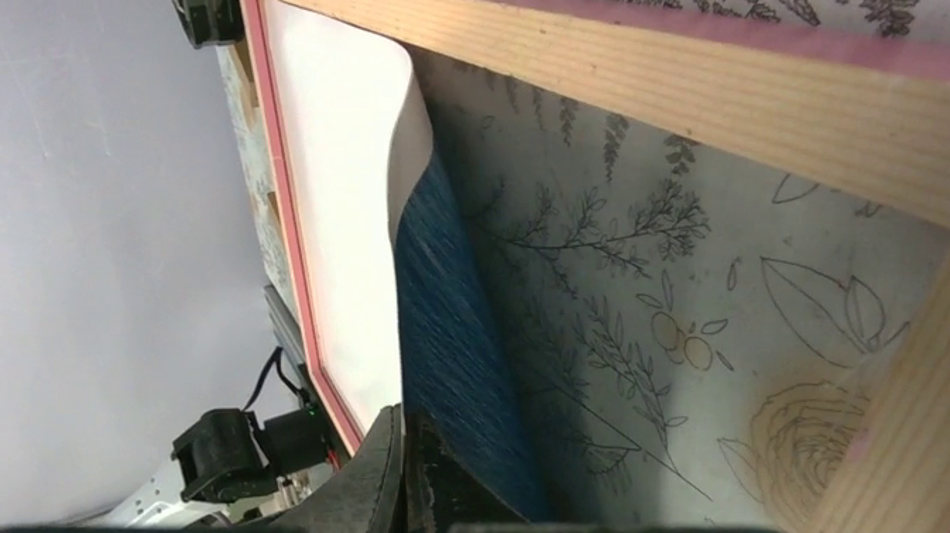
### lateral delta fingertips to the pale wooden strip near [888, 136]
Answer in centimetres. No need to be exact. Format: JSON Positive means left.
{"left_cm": -6}

